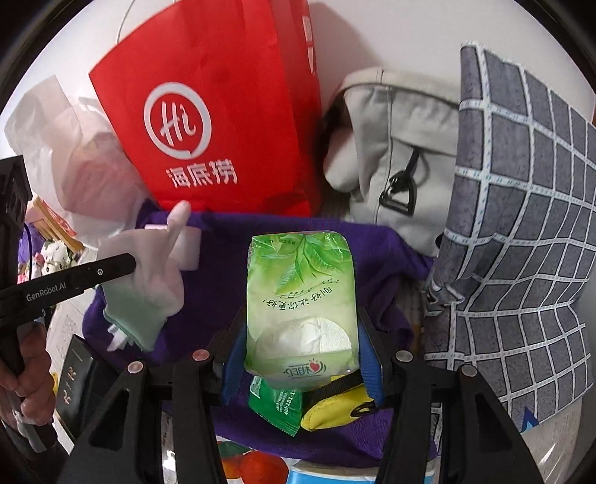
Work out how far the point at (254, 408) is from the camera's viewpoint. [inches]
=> About 5.8in
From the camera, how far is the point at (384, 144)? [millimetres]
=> About 172mm
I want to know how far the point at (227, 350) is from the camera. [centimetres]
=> About 8.0cm
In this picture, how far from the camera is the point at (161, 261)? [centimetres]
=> About 18.1cm
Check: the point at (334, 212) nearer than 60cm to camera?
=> Yes
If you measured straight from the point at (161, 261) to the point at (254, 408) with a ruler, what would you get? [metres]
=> About 0.149m
